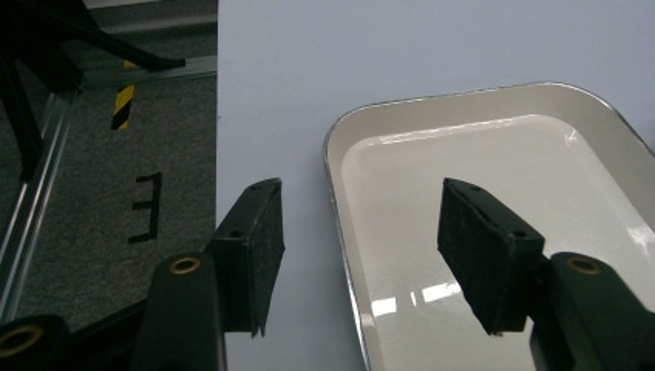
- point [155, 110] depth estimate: 102 cm
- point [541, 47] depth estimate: 22 cm
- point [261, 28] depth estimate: 23 cm
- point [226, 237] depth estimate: 7 cm
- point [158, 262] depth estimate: 79 cm
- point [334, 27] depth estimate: 23 cm
